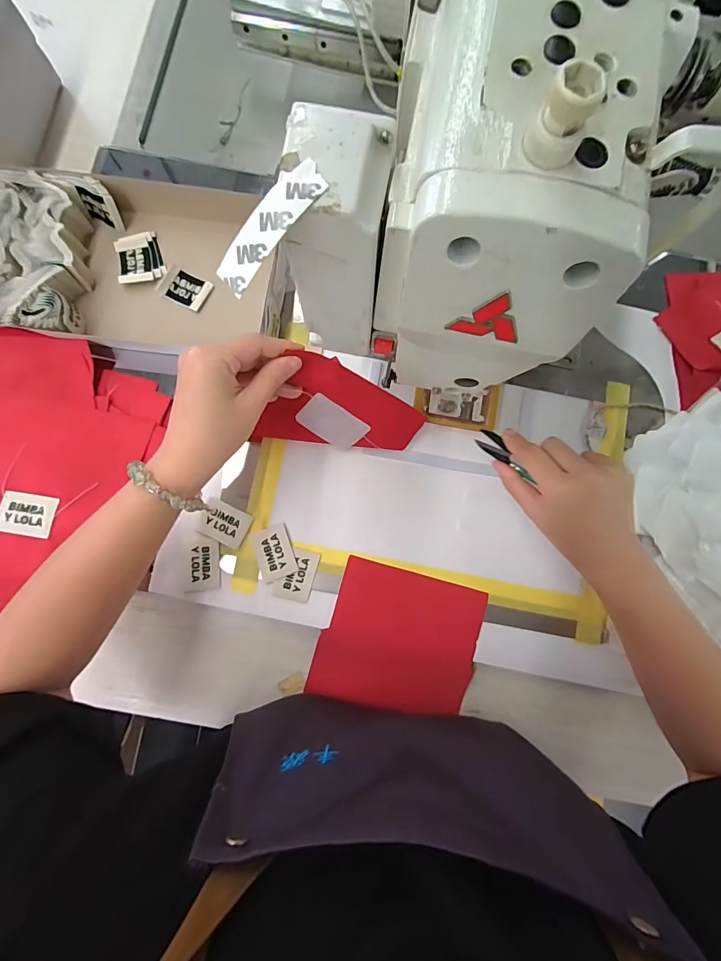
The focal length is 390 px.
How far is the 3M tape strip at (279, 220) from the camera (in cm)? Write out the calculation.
Edges: (316, 165), (222, 282)
Real size ≈ 6.1 cm
Size in pixels = sqrt((316 - 222)^2 + (282 - 165)^2) = 150 px
Distance = focal length * real size / size in pixels = 390 * 6.1 / 150 = 15.9 cm
